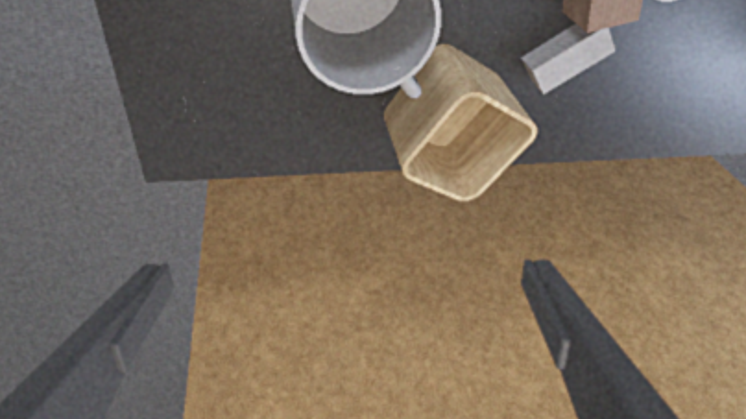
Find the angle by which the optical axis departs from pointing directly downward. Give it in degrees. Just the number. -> 46
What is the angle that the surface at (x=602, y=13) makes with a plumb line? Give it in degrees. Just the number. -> 90
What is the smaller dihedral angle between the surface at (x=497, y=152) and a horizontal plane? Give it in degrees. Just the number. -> 90
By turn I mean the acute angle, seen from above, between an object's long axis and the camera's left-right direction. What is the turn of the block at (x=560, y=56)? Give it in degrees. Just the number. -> 33
